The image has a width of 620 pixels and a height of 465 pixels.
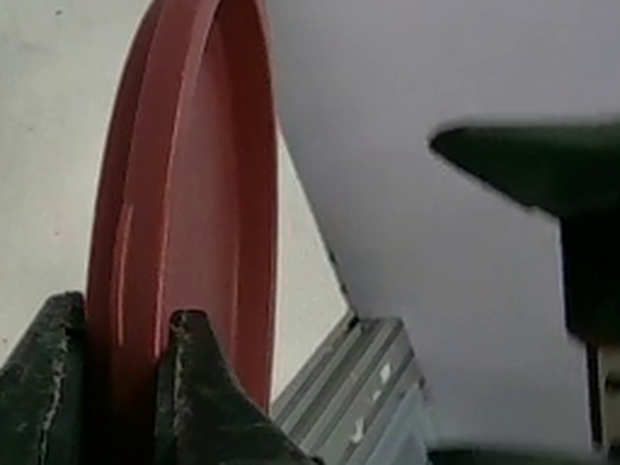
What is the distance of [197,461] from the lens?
0.278 ft

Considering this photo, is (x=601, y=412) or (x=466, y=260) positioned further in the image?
(x=466, y=260)

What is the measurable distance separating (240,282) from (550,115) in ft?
1.721

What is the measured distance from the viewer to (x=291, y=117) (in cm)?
79.1

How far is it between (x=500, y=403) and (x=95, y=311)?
2.504 ft

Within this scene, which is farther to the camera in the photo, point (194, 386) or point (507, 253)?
point (507, 253)

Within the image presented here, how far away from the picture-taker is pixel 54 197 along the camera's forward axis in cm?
52.2

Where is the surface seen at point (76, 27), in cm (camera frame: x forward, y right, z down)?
(56.4, -14.2, -12.5)

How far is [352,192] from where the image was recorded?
0.803 meters

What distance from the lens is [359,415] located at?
0.780 meters

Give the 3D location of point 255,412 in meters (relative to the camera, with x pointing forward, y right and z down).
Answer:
(0.100, -0.006, 0.019)

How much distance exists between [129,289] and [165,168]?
0.018m

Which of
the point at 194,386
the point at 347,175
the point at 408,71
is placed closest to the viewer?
the point at 194,386

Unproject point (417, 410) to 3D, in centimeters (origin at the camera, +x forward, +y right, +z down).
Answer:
(86.9, 9.3, 15.8)

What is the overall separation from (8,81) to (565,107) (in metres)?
0.404

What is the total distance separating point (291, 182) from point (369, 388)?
18.2 centimetres

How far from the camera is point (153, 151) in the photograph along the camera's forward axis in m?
0.127

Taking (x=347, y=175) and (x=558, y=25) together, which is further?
(x=347, y=175)

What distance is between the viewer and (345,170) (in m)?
0.797

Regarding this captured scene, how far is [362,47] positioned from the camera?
748 mm

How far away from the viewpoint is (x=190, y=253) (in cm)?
19.4

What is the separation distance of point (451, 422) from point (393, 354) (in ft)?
0.296

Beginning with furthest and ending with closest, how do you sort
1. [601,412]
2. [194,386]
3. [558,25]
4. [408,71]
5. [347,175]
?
[347,175]
[408,71]
[558,25]
[601,412]
[194,386]
